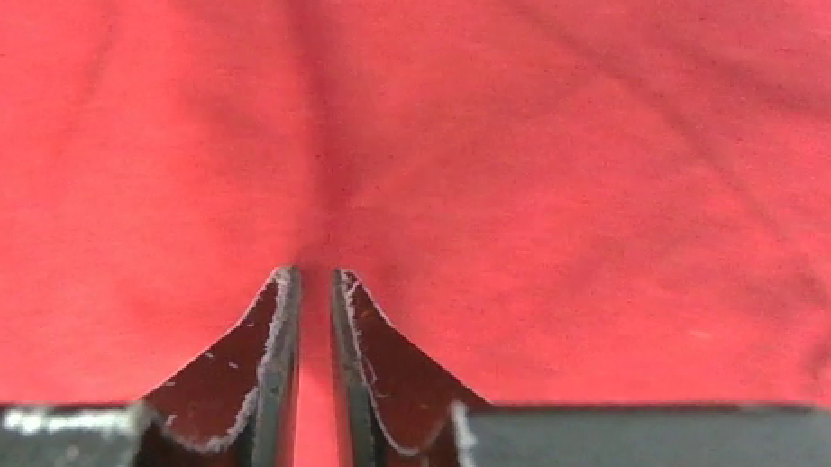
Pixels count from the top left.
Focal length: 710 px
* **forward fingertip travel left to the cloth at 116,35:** 4.5 cm
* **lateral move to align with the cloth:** 4.3 cm to the left
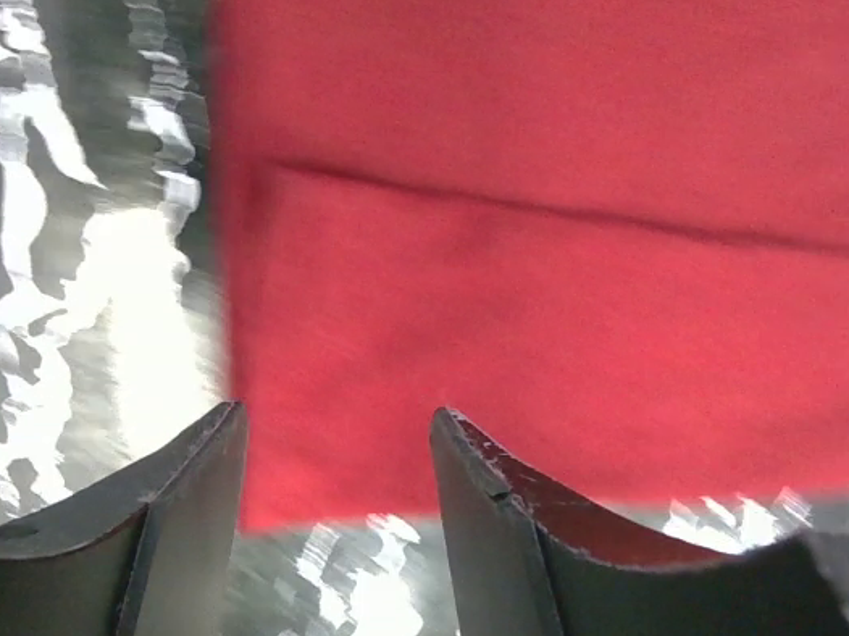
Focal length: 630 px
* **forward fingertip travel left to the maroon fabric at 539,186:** 9.7 cm
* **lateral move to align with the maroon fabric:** 6.7 cm to the right
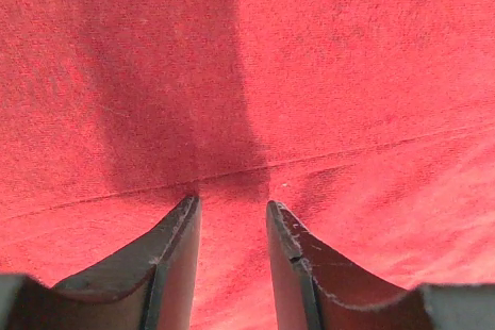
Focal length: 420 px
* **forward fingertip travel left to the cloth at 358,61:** 2.4 cm
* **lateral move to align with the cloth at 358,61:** 3.9 cm to the right
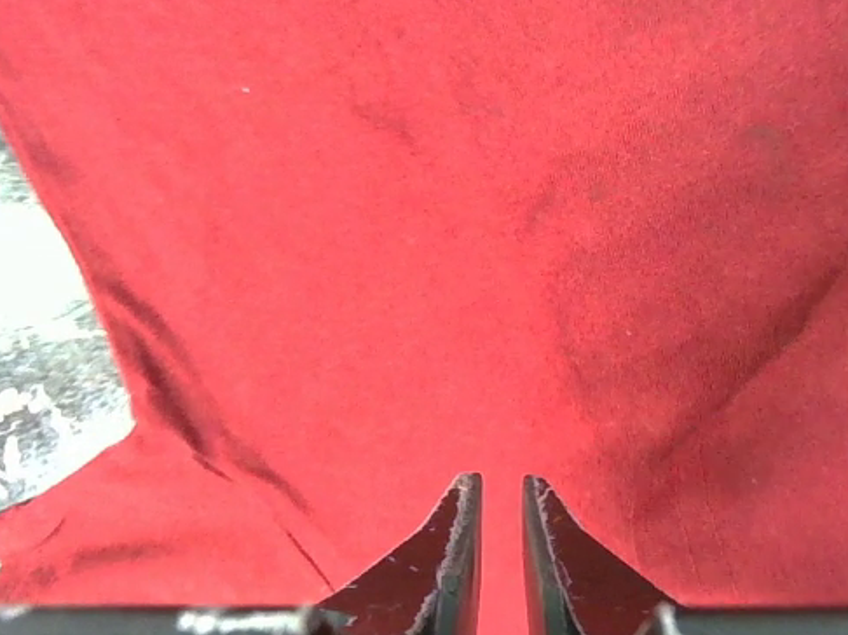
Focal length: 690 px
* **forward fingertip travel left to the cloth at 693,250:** 4.7 cm
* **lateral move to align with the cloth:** 4.5 cm to the right
